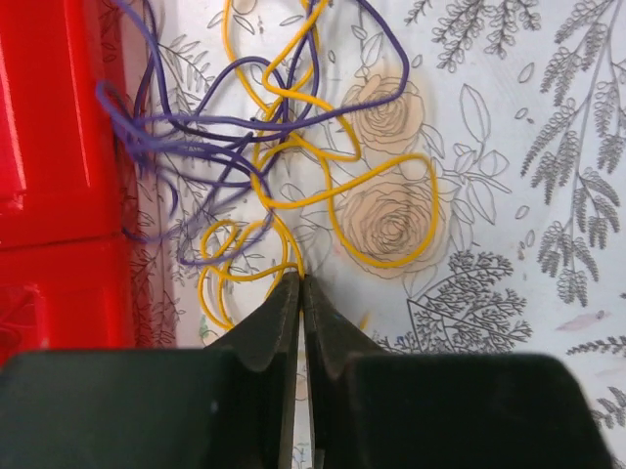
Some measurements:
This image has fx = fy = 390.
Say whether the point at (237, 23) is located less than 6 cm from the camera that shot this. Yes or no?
No
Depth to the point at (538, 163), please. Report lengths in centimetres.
13.4 cm
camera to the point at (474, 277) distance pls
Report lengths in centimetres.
14.4 cm
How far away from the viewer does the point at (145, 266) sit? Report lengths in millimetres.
160 mm
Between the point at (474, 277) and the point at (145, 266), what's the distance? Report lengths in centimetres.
13.2 cm
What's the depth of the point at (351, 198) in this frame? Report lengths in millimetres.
144 mm
